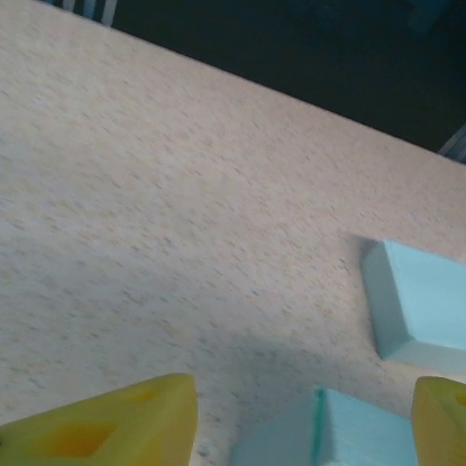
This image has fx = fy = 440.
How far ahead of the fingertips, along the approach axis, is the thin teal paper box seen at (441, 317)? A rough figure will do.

Only counting the approach direction, the thin teal paper box seen at (441, 317) is forward of the fingertip plane by 25 centimeters.

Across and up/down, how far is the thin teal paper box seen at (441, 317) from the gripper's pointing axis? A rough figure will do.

To center the thin teal paper box seen at (441, 317) on the tool axis, the gripper moves 12 centimeters to the right and 17 centimeters down.

